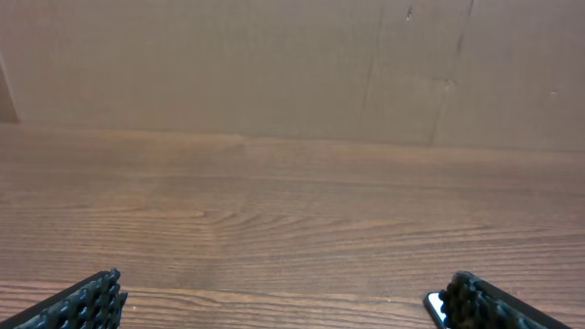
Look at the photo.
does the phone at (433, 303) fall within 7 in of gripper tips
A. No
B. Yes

A

